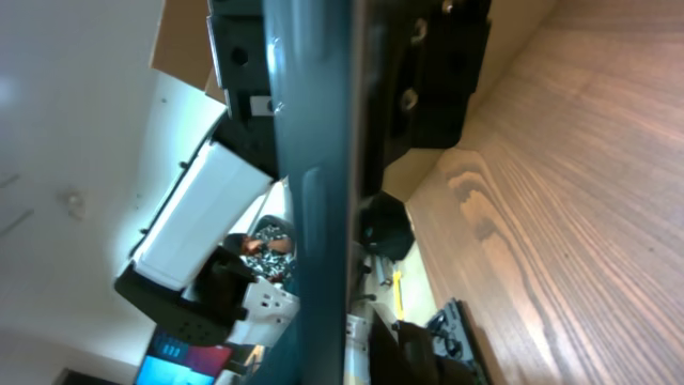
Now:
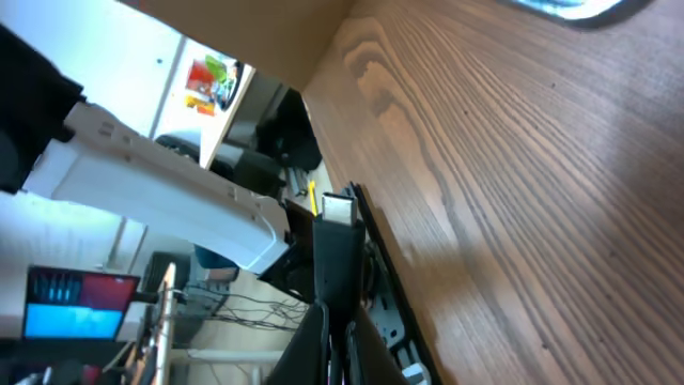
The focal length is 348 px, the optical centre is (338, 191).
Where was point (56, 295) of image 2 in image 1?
[168, 351]
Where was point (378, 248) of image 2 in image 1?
[481, 368]
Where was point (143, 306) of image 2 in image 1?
[232, 375]
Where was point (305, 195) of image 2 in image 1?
[389, 285]
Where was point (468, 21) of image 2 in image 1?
[567, 175]
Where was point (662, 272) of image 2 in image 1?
out of view
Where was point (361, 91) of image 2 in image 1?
[464, 214]
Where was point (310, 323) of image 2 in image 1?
on the gripper
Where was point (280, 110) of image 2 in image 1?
[373, 201]
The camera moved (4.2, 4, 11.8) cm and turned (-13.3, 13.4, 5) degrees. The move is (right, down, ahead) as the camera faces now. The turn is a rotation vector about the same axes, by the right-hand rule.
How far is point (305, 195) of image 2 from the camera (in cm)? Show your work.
In image 1: (389, 285)
Lens distortion: small
Without the rotation = (389, 285) rotated by (13.3, -13.4, -5) degrees = (311, 200)
Parallax in x = 311 - 305 = 6 px, too small to triangulate
Estimated depth ~ 257.7 cm
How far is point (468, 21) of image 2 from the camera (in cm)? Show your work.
In image 1: (567, 175)
Lens distortion: small
Without the rotation = (567, 175) rotated by (13.3, -13.4, -5) degrees = (466, 83)
Parallax in y = 83 - 21 = 62 px
Pixels from centre = 83 - 191 = -108 px
Depth = (focal length * move down - pixels from centre * move ahead) / parallax = (348 * 4 - (-108) * 11.8) / 62 = (1392 - (-1274.4)) / 62 = 2666.4 / 62 = 43.0 cm
